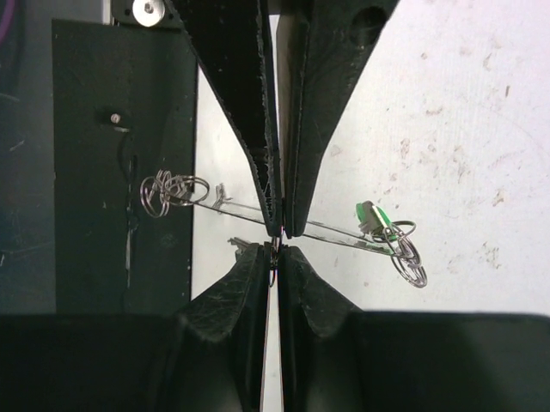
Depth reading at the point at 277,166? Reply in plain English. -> Looking through the camera, the point at 277,166 is about 0.109 m away.
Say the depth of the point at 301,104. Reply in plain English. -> Judging by eye, the point at 301,104 is 0.092 m from the camera.
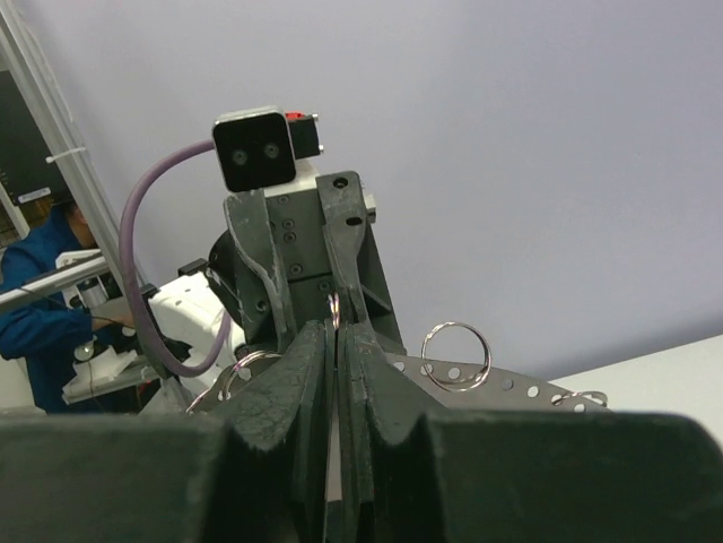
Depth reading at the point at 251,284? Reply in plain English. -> Looking through the camera, the point at 251,284 is about 0.230 m away.
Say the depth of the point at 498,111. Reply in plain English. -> Judging by eye, the point at 498,111 is 0.631 m from the camera.
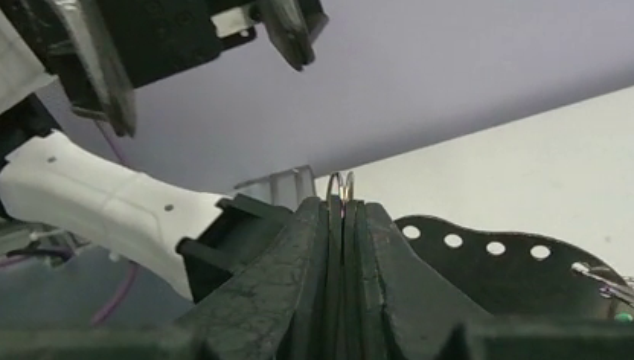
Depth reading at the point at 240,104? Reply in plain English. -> Looking through the camera, the point at 240,104 is about 0.734 m away.
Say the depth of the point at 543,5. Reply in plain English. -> Judging by eye, the point at 543,5 is 0.697 m from the camera.
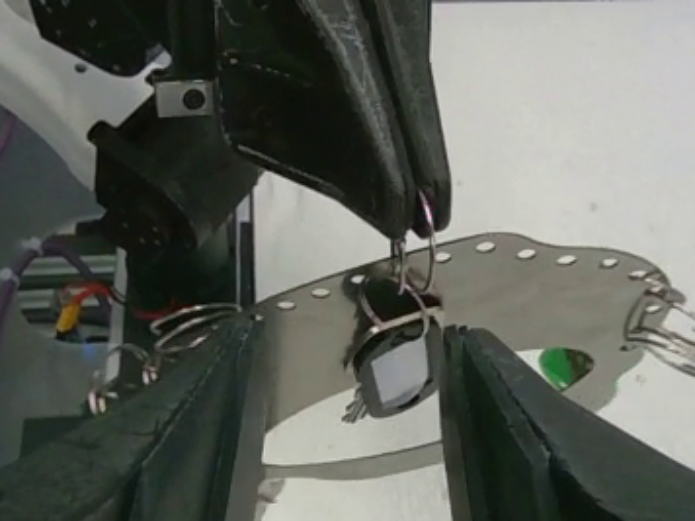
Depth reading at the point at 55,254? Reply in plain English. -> Looking through the camera, the point at 55,254 is about 0.559 m away.
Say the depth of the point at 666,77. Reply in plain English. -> Judging by eye, the point at 666,77 is 0.687 m from the camera.
